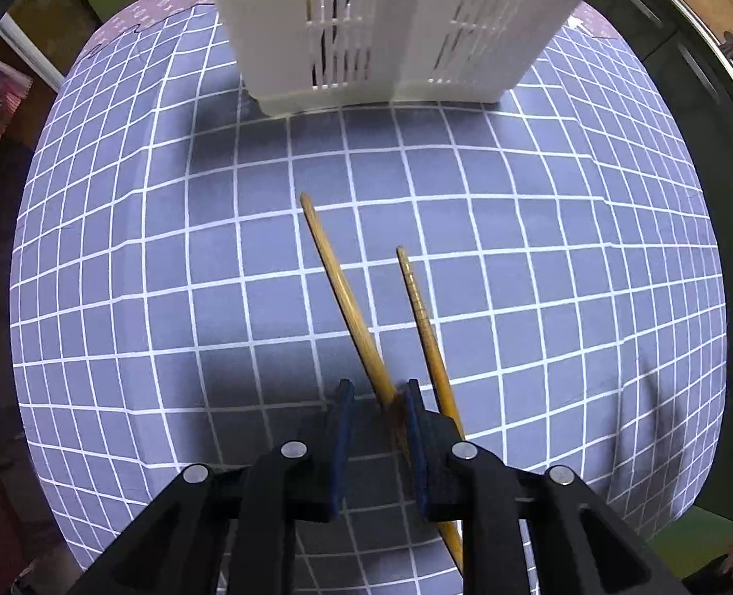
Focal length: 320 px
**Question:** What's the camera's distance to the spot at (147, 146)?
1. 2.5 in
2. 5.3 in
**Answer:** 2

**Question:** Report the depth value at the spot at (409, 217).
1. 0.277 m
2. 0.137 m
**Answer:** 2

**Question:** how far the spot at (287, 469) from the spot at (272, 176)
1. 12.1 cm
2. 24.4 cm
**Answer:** 1

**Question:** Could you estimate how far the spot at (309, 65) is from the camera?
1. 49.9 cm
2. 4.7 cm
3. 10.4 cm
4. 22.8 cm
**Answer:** 3

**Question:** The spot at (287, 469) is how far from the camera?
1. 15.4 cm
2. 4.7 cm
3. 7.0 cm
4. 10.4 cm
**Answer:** 3

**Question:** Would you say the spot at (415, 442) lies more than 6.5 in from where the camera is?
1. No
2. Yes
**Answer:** 1

